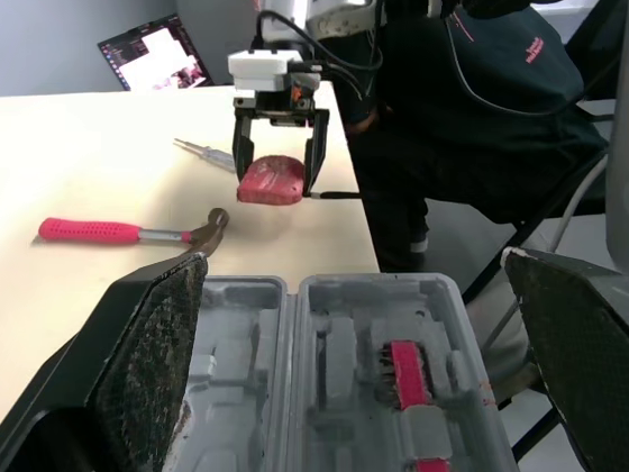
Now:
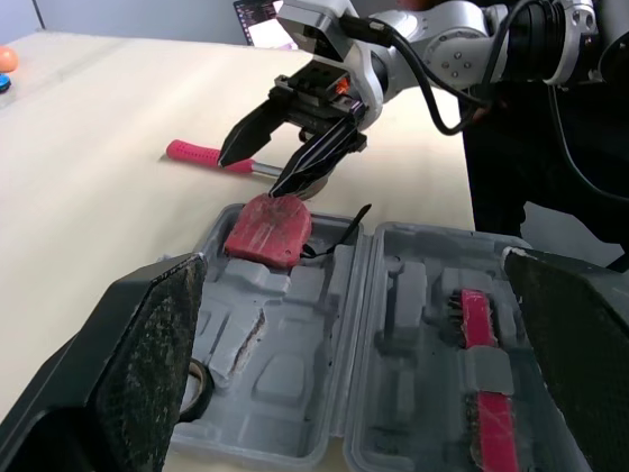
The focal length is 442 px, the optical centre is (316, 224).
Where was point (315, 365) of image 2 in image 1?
[252, 455]
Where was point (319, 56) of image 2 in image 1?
moved
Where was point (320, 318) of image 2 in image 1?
[251, 398]
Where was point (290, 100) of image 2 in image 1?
moved
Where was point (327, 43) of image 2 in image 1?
moved
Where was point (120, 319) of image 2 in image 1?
on the gripper
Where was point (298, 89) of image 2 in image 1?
moved
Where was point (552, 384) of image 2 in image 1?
on the gripper
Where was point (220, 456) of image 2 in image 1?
out of view
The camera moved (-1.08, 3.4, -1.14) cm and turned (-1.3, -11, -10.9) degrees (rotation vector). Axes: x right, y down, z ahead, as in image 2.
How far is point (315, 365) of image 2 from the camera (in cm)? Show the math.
Same point in image 1: (252, 455)
Lens distortion: small
Corrected for the turn = (252, 455) rotated by (1.3, 11, 10.9) degrees = (297, 431)
Disparity in y = 431 - 365 = 66 px
Pixels from centre = 431 - 224 = 207 px
Depth = (focal length × move down - pixels from centre × move ahead) / disparity = (442 × 3.4 - 207 × (-1.14)) / 66 = (1502.8 - (-235.98)) / 66 = 1738.78 / 66 = 26.3 cm
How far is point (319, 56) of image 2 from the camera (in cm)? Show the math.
Same point in image 1: it moved, so can't triangulate
Estimated depth ≈ 29.9 cm
